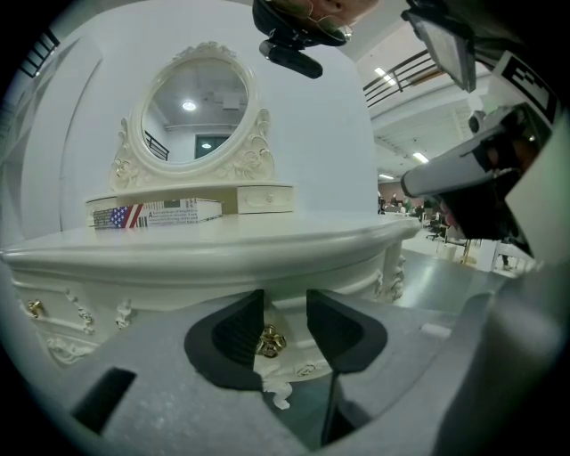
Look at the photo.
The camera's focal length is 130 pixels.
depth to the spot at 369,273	13.3 centimetres.
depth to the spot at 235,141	41.8 centimetres.
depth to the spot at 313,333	9.4 centimetres.
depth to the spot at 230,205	35.8 centimetres.
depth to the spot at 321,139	58.8 centimetres.
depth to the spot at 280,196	38.9 centimetres.
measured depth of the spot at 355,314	6.4 centimetres.
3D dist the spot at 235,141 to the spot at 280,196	27.7 centimetres.
